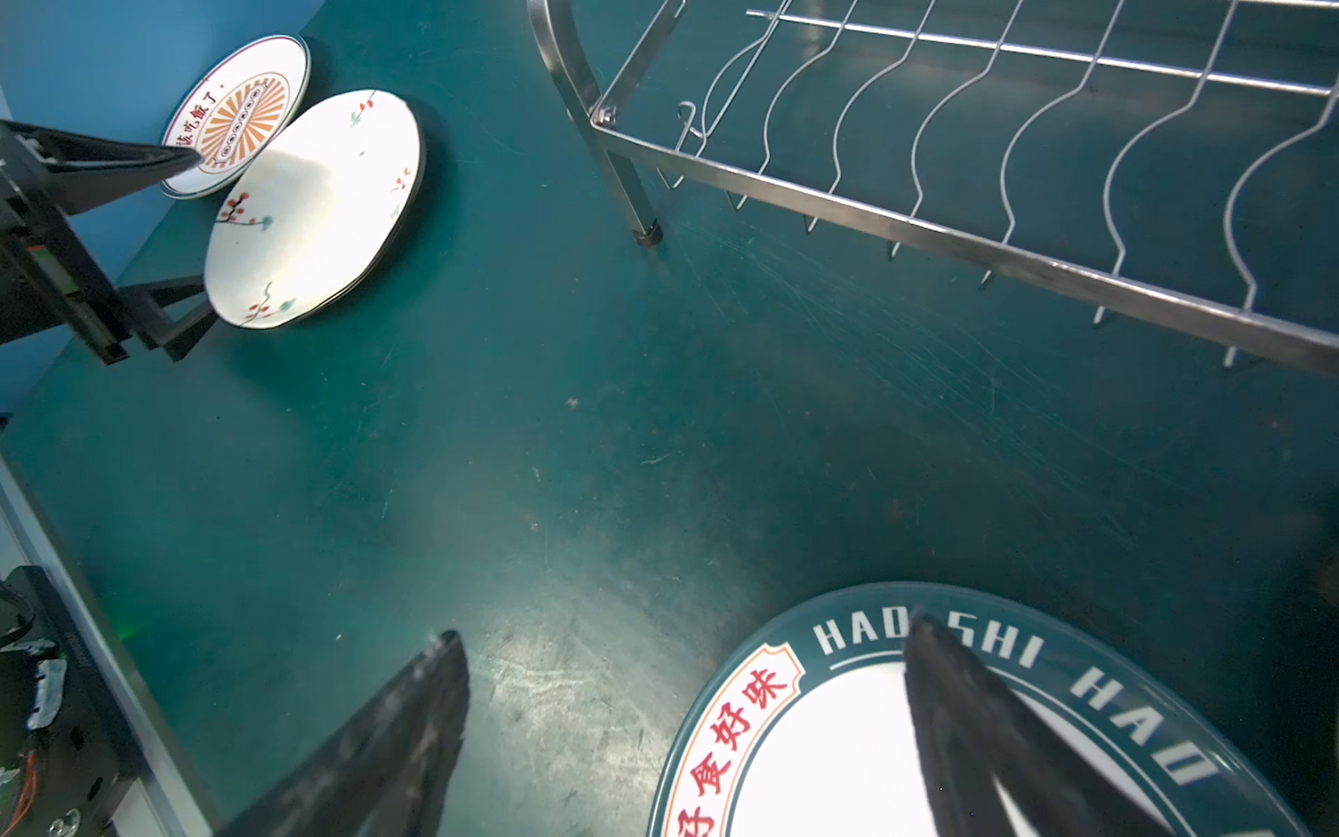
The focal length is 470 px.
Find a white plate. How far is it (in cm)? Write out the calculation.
Location: (309, 213)
Edges: (230, 323), (398, 98)
Span in the image = sqrt((398 - 230)^2 + (323 - 98)^2) = 281 px
True span: about 20.3 cm
Depth = focal length * true span / span in the image = 470 * 20.3 / 281 = 34.0 cm
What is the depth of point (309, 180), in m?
0.382
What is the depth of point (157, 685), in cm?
28.2
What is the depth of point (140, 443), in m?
0.355
